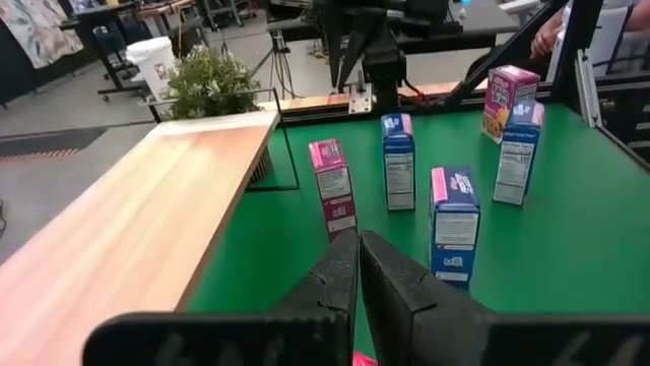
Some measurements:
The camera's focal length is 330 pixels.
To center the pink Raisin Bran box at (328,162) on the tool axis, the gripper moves 0.010 m to the left and 0.053 m down.
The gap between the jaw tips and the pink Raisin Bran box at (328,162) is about 0.291 m.
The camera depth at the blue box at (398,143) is 0.419 m.
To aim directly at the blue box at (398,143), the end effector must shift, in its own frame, down.
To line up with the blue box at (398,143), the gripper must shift right.
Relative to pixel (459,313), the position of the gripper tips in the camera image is higher.
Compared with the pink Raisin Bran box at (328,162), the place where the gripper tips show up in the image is lower.
